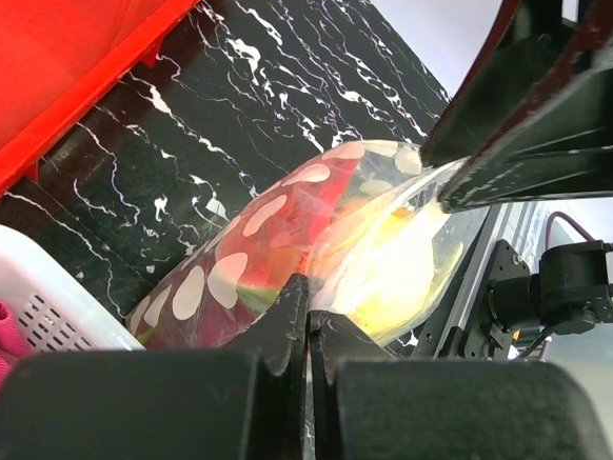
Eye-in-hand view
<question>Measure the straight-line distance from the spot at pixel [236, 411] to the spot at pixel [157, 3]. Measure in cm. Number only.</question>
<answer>45.8</answer>
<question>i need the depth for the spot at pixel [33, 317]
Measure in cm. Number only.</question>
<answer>22.0</answer>
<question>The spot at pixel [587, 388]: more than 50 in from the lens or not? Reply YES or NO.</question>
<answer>NO</answer>
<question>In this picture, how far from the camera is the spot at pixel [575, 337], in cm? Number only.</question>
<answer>61.0</answer>
